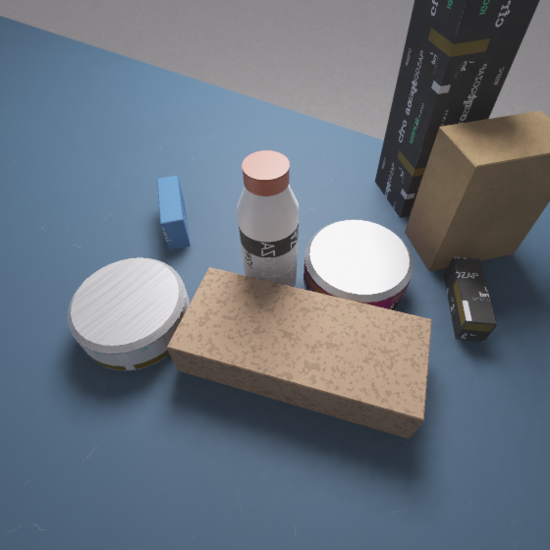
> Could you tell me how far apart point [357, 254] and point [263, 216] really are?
Approx. 92 millimetres.
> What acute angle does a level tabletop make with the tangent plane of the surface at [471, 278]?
Approx. 0°.
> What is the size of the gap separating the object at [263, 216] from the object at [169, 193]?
Approx. 62 millimetres.
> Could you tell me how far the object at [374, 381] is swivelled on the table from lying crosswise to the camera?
Approx. 17°.
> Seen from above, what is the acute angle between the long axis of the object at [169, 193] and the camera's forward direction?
Approx. 12°.
